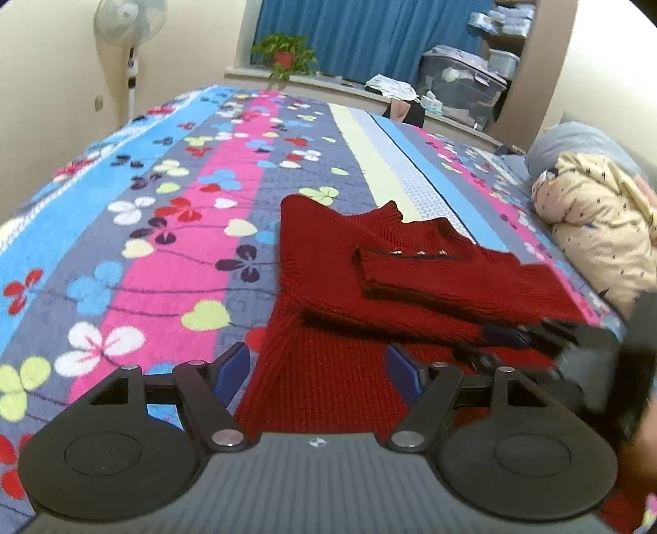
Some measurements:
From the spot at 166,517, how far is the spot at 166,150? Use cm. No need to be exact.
63 cm
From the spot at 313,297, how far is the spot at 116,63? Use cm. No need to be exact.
193 cm
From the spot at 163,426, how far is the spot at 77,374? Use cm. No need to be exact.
20 cm
